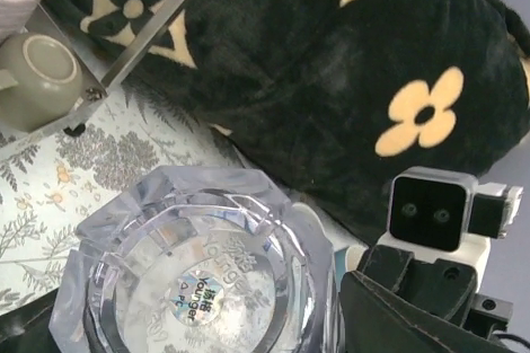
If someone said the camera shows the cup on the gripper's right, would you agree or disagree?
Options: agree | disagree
disagree

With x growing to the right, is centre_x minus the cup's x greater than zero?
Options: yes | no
yes

